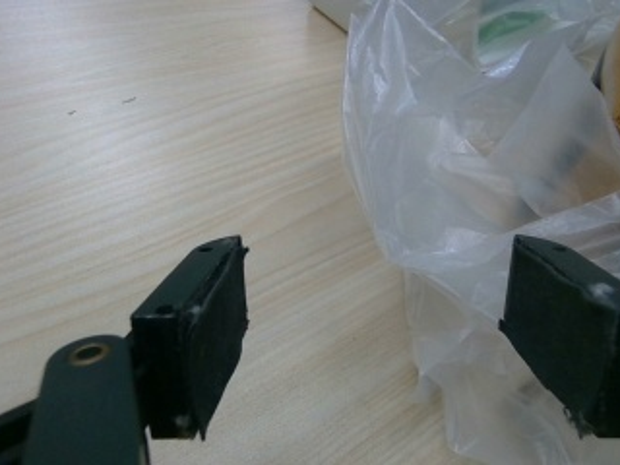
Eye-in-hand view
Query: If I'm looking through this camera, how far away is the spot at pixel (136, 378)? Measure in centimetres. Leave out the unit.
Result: 6.8
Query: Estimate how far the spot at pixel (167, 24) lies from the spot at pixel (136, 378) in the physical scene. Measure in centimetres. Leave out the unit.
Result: 35.1
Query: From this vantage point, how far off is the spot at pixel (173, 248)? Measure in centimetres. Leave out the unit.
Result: 20.1
